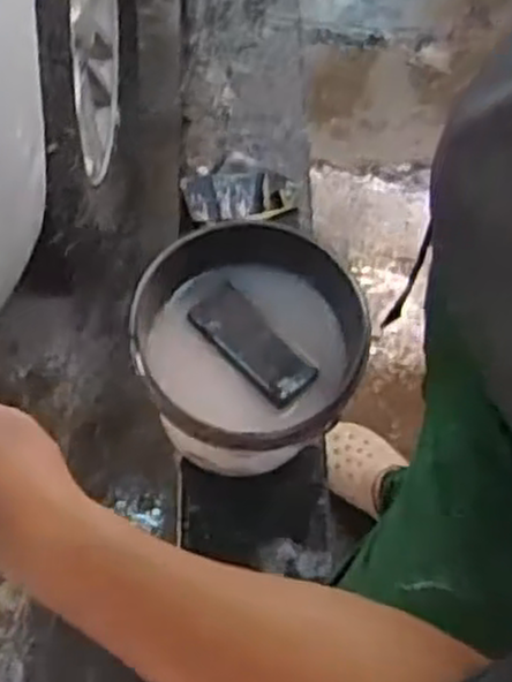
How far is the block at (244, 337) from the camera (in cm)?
94.4
